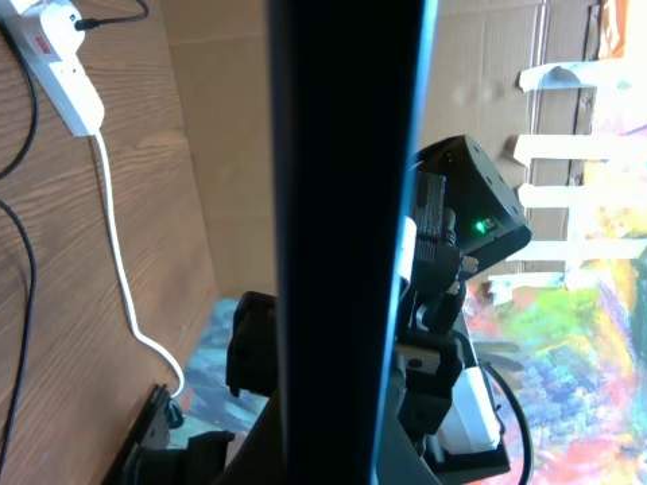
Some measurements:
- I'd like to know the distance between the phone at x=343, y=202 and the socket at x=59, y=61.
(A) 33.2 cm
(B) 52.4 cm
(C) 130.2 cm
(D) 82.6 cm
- (B) 52.4 cm
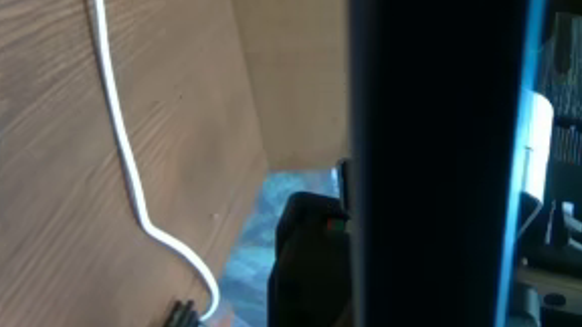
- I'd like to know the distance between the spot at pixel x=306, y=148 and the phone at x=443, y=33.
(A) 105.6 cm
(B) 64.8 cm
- (A) 105.6 cm
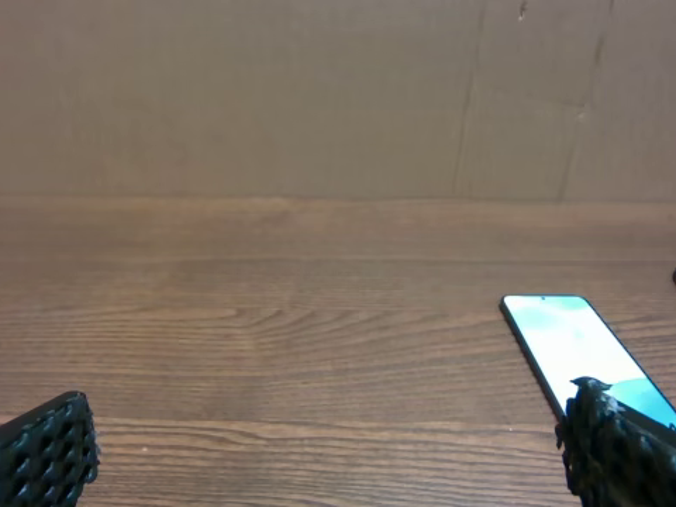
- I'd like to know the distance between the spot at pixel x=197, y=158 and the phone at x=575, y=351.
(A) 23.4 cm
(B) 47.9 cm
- (B) 47.9 cm
